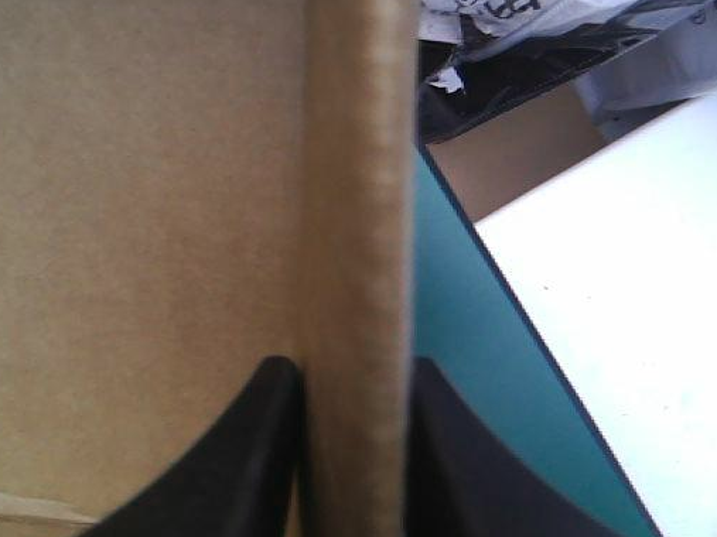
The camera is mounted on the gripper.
What is the depth value of the point at <597, 536> (centimeters)?
Answer:
About 7.3 cm.
Okay, how far behind the point at <127, 515> does the point at <584, 194> sit (centimeters)?
Answer:
About 24.3 cm.
Quick one: depth of the point at <497, 512> (centimeters)?
Answer:
About 7.7 cm.
How far would I have to move to get from the point at <584, 194> to the point at <461, 464> in a straight line (centimeters)?
Answer:
About 25.4 cm.
Can you tell how far the point at <461, 464> is from the camera (centimeters)?
Answer:
About 8.7 cm.
Which is nearest the camera out of the point at <184, 506> and the point at <685, 235>?
Answer:
The point at <184, 506>.
Please determine how far apart the point at <597, 536> and the point at <127, 515> are. (Unit: centimeters)
Answer:
About 4.8 cm.
